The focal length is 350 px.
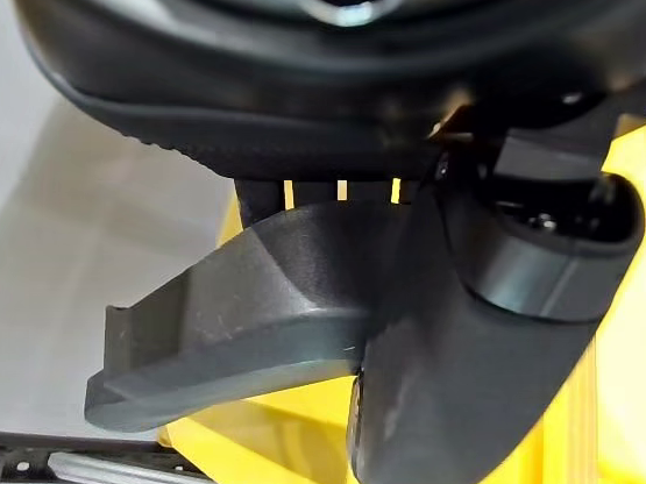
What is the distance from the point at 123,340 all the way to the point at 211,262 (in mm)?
50

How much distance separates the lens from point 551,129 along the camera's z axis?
5.7cm

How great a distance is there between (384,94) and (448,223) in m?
0.027

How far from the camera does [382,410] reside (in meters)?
0.085

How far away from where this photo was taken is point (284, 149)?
7.2cm

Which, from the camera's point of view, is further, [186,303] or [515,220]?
[186,303]

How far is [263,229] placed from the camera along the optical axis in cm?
10.2

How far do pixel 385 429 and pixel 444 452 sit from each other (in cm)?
1.4

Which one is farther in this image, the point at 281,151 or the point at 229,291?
the point at 229,291

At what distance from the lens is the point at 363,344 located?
9.2cm

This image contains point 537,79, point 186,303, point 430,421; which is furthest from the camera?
point 186,303

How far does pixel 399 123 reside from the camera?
2.54 inches

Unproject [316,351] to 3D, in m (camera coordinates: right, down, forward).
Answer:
(-0.002, 0.030, 0.094)

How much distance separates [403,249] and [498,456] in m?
0.053

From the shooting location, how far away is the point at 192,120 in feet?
0.215

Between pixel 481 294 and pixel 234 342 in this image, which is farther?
pixel 234 342

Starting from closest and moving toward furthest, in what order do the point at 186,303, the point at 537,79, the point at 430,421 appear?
the point at 537,79, the point at 430,421, the point at 186,303

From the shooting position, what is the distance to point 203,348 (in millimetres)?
104

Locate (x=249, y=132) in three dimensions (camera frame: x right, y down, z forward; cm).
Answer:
(-1.3, -2.0, 6.6)

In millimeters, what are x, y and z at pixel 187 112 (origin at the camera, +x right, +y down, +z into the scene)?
(-23, -22, 64)

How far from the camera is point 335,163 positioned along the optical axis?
86 mm

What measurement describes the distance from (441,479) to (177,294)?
93 mm
